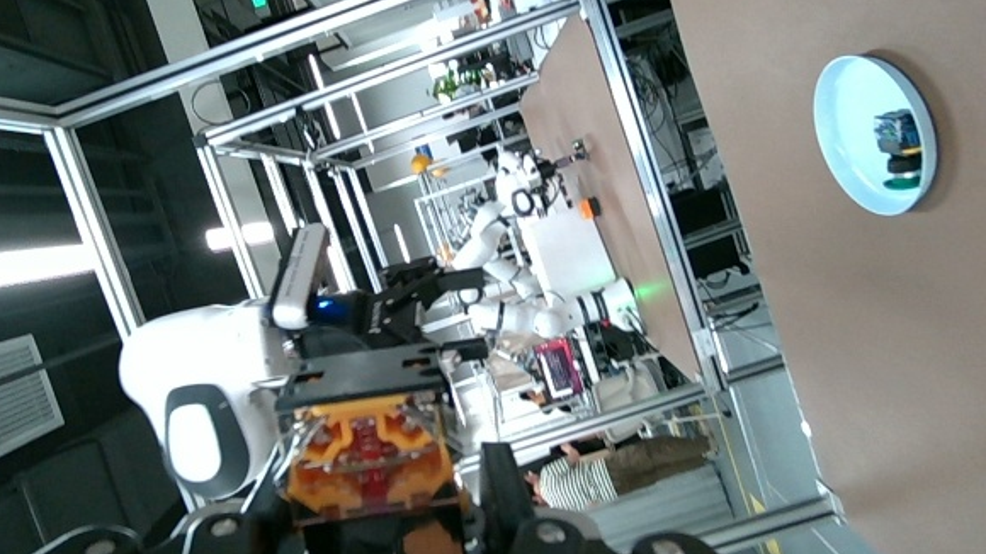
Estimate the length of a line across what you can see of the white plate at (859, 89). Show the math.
Physical size ≈ 18.0 cm
Edges: (849, 56), (901, 212)
Size in pixels = √((901 - 849)² + (212 - 56)²) = 164 px
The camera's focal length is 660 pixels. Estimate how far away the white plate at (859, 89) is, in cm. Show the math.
Depth = focal length · physical size / size in pixels = 660 · 18.0 / 164 = 72.4 cm
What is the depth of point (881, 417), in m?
0.93
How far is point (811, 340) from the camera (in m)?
1.08
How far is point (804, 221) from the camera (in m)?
0.97
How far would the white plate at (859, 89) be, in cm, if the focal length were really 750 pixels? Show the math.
Depth = focal length · physical size / size in pixels = 750 · 18.0 / 164 = 82.3 cm
